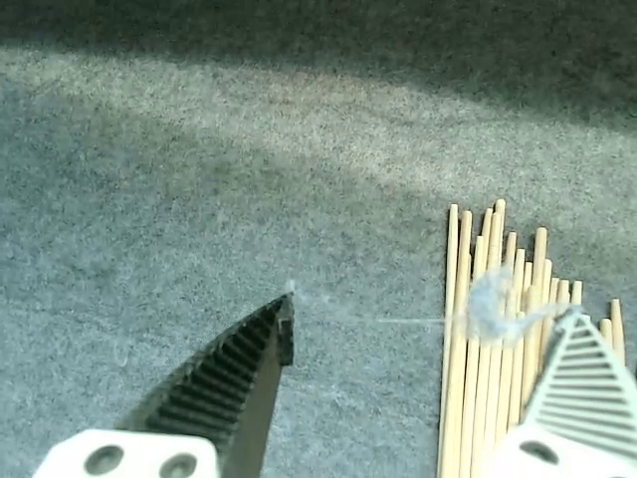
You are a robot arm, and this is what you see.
**What's the camera depth reading for the spot at pixel (502,66) in centimetres? No need to be exact. Just the number.**
28

**I need the actual distance from the spot at pixel (498,238) to the spot at pixel (40,259), not the on-screen one. Give it in centimetres. No need to be exact. Just the number.**
27

**camera to the spot at pixel (498,238) distance pls
Give it in centimetres. No need to be exact. Just the number.**
25

